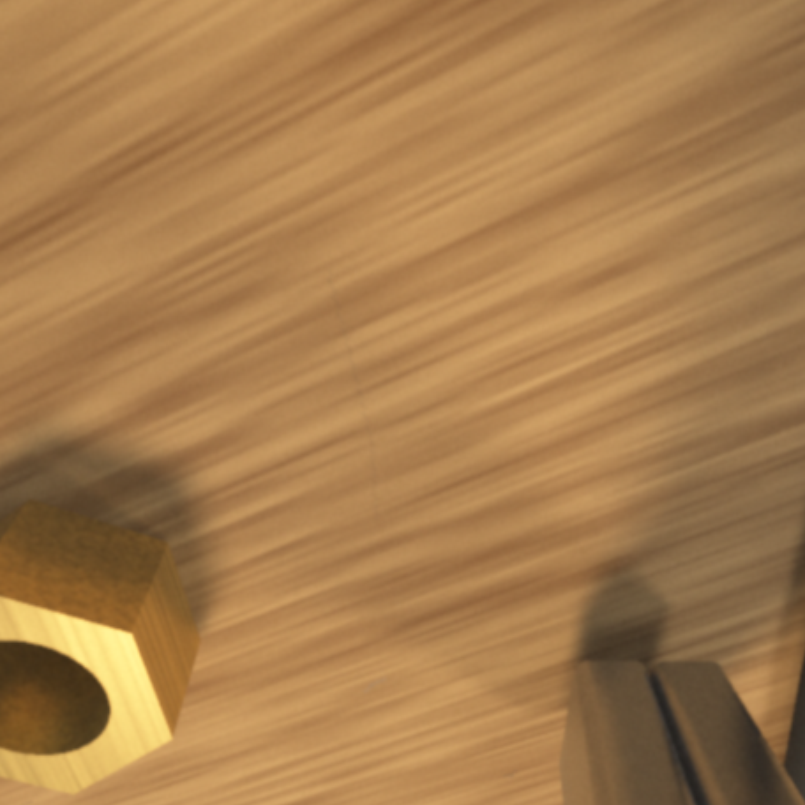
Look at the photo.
Distance between end-effector fingertips and the nut? Answer in a sentence.
The fingertips are 6.9 cm from the nut.
Are the gripper and point (x=784, y=751) aligned to within 1.7 cm?
no
Measure how far point (x=643, y=472) is from the gripper's fingertips. Tell me briefly.
3.1 cm away.
